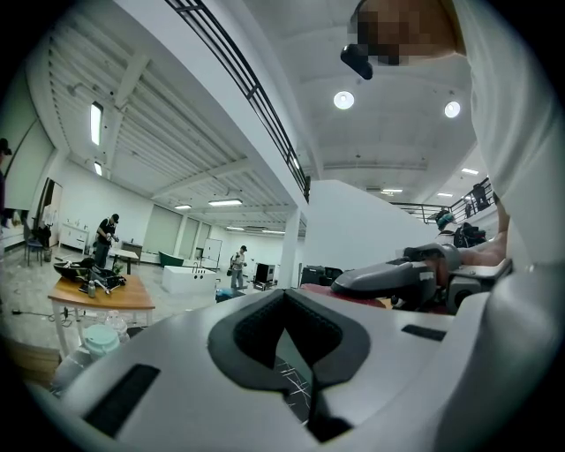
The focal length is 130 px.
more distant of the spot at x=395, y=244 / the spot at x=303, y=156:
The spot at x=303, y=156
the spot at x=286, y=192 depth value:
2.50 meters
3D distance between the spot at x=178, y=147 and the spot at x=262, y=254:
4.86 meters
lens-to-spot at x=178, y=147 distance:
1.80 meters
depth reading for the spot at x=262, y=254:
5.75 meters
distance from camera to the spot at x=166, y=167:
2.37 meters
